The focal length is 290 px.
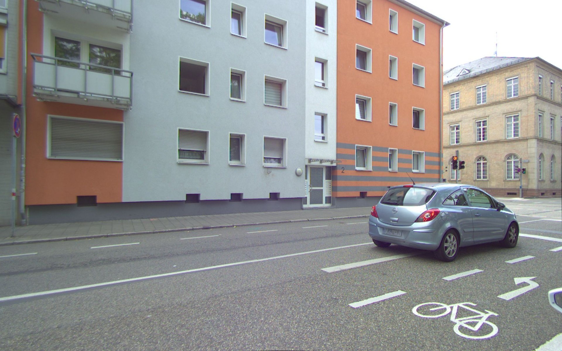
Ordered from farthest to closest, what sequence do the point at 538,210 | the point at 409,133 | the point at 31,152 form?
the point at 409,133
the point at 538,210
the point at 31,152

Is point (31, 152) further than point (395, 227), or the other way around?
point (31, 152)

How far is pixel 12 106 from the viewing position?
9001 millimetres

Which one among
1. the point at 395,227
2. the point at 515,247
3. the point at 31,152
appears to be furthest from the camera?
the point at 31,152

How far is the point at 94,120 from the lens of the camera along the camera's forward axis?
1023 cm

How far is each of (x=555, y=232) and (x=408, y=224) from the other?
6.03 meters

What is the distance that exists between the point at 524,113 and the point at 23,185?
130 ft

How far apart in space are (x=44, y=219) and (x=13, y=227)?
90cm

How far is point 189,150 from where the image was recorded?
1202 centimetres

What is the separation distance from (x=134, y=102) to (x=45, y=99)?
256 centimetres

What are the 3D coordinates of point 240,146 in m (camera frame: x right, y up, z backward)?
(-1.91, 1.35, -12.99)

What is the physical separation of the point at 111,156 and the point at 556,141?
143 feet

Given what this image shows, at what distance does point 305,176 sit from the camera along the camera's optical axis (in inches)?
590

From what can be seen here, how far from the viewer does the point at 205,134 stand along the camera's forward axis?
12.2 meters

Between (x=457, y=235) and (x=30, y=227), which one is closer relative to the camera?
(x=457, y=235)

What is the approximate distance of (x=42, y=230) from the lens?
26.9 feet

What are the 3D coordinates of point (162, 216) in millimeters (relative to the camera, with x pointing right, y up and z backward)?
(-4558, -1413, -10845)

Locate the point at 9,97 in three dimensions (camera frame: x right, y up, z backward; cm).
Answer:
(-826, 231, -869)

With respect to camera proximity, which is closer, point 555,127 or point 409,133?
point 409,133

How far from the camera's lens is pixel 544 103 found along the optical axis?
31232 mm

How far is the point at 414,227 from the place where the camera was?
5.29 m

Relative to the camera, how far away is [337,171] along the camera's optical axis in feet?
51.0

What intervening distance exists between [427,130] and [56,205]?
2046cm
